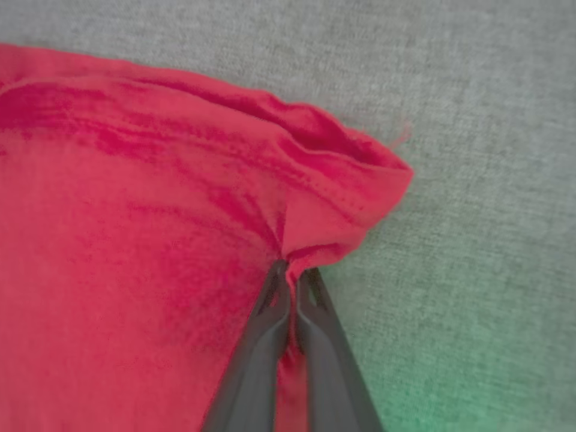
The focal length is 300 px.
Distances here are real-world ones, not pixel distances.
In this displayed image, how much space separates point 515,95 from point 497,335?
7.7 centimetres

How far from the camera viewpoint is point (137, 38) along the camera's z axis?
109mm

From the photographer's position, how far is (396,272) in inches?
3.82

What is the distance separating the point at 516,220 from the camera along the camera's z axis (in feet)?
0.308

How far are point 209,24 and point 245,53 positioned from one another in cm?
1.8

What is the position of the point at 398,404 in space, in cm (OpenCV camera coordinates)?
(3.7, 6.3, 9.9)

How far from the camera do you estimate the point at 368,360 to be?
99 mm

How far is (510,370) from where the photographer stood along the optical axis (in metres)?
0.094

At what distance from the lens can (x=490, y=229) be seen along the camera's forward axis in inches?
3.72

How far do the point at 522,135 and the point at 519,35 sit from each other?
3.3 centimetres

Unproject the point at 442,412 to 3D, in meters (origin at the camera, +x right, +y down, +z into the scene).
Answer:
(0.051, 0.065, 0.098)

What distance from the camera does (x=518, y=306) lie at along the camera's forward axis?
0.308 feet

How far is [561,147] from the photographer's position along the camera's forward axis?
9.3cm

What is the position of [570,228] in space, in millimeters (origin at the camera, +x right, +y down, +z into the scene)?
(90, 4, 93)

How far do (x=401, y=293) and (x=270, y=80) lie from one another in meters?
0.084

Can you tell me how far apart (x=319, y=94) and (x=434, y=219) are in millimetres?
56

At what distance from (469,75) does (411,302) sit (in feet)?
0.250

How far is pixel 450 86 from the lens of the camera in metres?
0.096
